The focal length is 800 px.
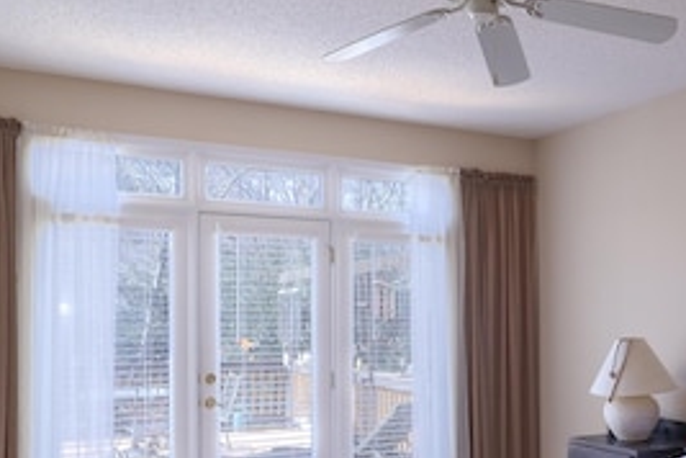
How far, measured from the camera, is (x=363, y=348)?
5135 millimetres

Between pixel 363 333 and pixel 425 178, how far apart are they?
109 cm

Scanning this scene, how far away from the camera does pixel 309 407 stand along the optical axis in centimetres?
498

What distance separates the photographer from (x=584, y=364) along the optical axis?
5.03 meters

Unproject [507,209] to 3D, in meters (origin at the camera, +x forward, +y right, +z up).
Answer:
(5.47, 1.15, 0.13)

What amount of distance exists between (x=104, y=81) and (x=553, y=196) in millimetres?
2870

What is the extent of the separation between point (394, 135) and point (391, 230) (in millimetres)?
611

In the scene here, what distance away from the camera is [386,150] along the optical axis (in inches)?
207

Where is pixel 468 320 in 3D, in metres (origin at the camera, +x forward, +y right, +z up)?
(5.27, 0.85, -0.61)

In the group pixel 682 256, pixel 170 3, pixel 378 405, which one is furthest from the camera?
pixel 378 405

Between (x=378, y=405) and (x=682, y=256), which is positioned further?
(x=378, y=405)

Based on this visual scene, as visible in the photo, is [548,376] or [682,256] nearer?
[682,256]

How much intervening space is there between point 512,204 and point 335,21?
234 cm

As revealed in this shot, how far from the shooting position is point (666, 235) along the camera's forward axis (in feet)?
14.5

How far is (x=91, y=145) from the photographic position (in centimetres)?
460

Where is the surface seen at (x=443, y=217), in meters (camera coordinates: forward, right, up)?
(5.30, 0.68, 0.07)

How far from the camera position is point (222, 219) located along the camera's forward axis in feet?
16.1

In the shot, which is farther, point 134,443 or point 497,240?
point 497,240

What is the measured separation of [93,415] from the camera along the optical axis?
444cm

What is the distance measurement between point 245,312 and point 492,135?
2074 mm

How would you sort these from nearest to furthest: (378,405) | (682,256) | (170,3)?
(170,3)
(682,256)
(378,405)

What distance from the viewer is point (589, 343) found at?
16.4 ft

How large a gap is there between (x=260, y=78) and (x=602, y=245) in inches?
90.0
